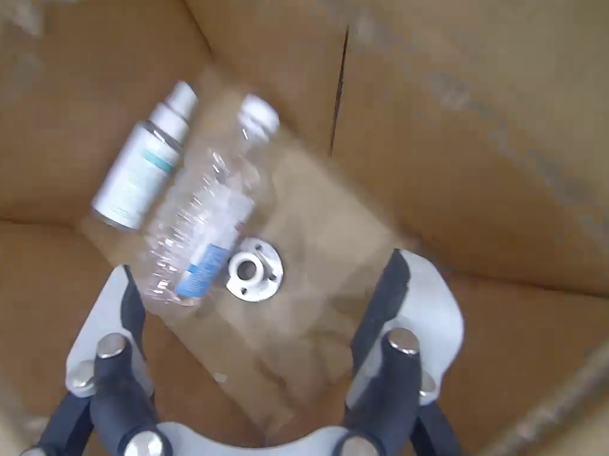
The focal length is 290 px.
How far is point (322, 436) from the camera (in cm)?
6.0
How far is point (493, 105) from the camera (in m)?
0.08
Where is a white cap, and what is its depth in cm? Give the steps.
Pixel: (257, 116)
Edge pixels: (241, 105), (277, 127)
Size in the image = √((277 - 241)² + (127 - 105)²) = 42 px
True size ≈ 2.7 cm
Depth = focal length · true size / size in the image = 290 · 2.7 / 42 = 18.6 cm
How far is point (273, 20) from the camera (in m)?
0.13
